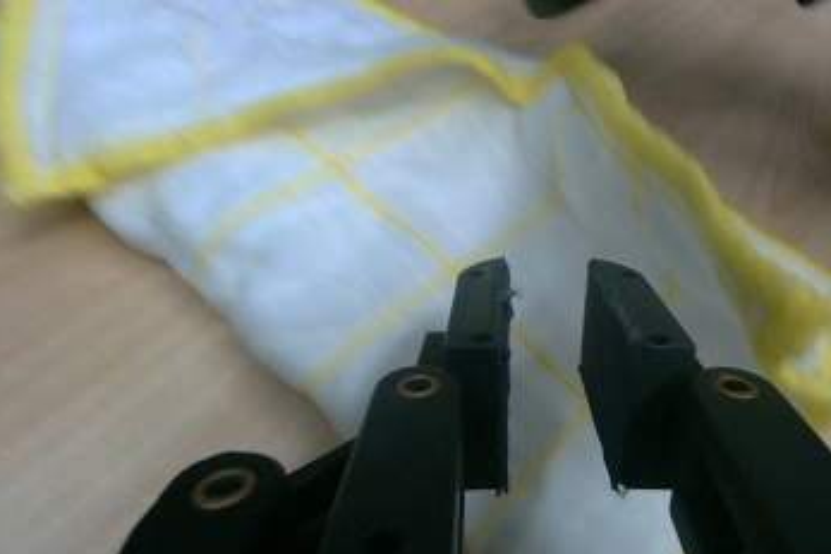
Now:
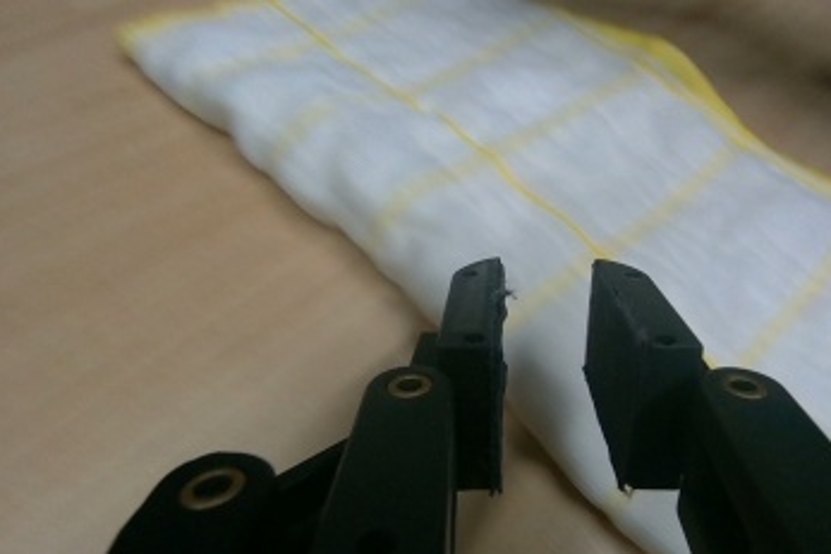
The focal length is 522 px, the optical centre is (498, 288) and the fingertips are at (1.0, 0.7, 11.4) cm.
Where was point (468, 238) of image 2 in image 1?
[300, 263]
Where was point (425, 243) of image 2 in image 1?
[249, 274]
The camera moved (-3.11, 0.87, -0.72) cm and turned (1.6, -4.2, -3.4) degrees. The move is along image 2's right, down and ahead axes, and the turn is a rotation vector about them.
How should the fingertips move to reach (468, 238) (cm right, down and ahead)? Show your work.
Match in image 1: (300, 263)
Lens distortion: small
With the camera's turn undone = (300, 263) rotated by (-1.6, 4.2, 3.4) degrees = (344, 268)
Parallax in x = 344 − 468 = -124 px
Pixels from centre = 344 − 498 = -154 px
Depth = (focal length × move right − pixels from centre × move ahead) ÷ parallax = (522 × (-3.11) − (-154) × (-0.72)) ÷ (-124) = (-1623.42 − 110.88) ÷ (-124) = -1734.3 ÷ (-124) = 14.0 cm
Right of the camera = (x − centre x) × depth ÷ focal length = (468 − 498) × 14.0 ÷ 522 = -0.8 cm
Down from the camera = (y − centre y) × depth ÷ focal length = (238 − 288) × 14.0 ÷ 522 = -1.3 cm
Offset = (right, down, depth) − fingertips = (-0.8, -1.3, 14.0) − (1.0, 0.7, 11.4) = (-1.8, -2.0, 2.6) cm
Between the fingers? no
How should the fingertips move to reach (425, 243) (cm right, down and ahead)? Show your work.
Match in image 1: (249, 274)
Lens distortion: small
With the camera's turn undone = (249, 274) rotated by (-1.6, 4.2, 3.4) degrees = (295, 276)
Parallax in x = 295 − 425 = -130 px
Pixels from centre = 295 − 498 = -203 px
Depth = (focal length × move right − pixels from centre × move ahead) ÷ parallax = (522 × (-3.11) − (-203) × (-0.72)) ÷ (-130) = (-1623.42 − 146.16) ÷ (-130) = -1769.58 ÷ (-130) = 13.6 cm
Right of the camera = (x − centre x) × depth ÷ focal length = (425 − 498) × 13.6 ÷ 522 = -1.9 cm
Down from the camera = (y − centre y) × depth ÷ focal length = (243 − 288) × 13.6 ÷ 522 = -1.2 cm
Offset = (right, down, depth) − fingertips = (-1.9, -1.2, 13.6) − (1.0, 0.7, 11.4) = (-2.9, -1.9, 2.2) cm
Between the fingers? no
